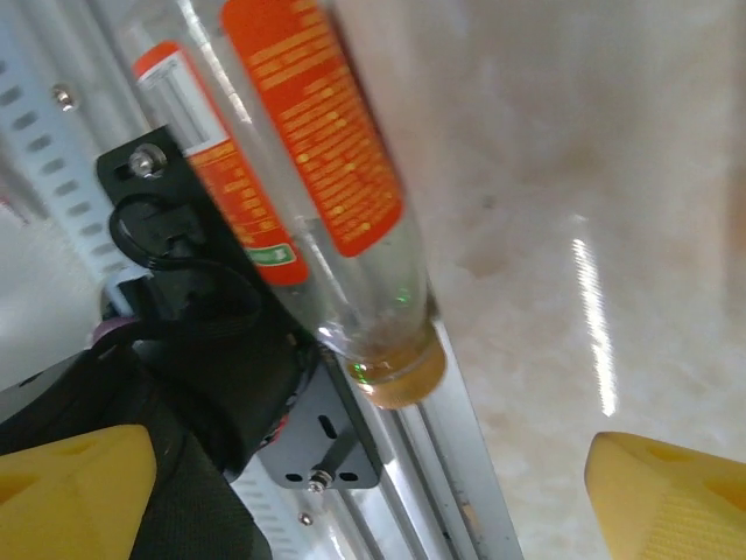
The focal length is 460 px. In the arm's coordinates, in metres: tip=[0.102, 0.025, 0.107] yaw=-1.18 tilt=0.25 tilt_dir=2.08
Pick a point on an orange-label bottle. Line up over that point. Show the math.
Orange-label bottle: pixel (316, 163)
Where the gripper would land: (432, 254)
Gap right in the image ≈ -0.032 m
Gap up in the image ≈ 0.042 m
Image right, in the arm's axes = (cos(yaw), sin(yaw)) = (cos(-1.18), sin(-1.18)) = (0.381, -0.925)
Image up, in the arm's axes = (-sin(yaw), cos(yaw)) = (0.925, 0.381)
Move = gap right × image right + gap up × image up = -0.032 × (0.381, -0.925) + 0.042 × (0.925, 0.381) = (0.027, 0.046) m
New position = tip + move = (0.102, 0.025) + (0.027, 0.046) = (0.129, 0.071) m
Length of the move = √(0.027² + 0.046²) = 0.053 m
Already lined up (within 0.02 m)? 0.053 ≥ 0.02, so no
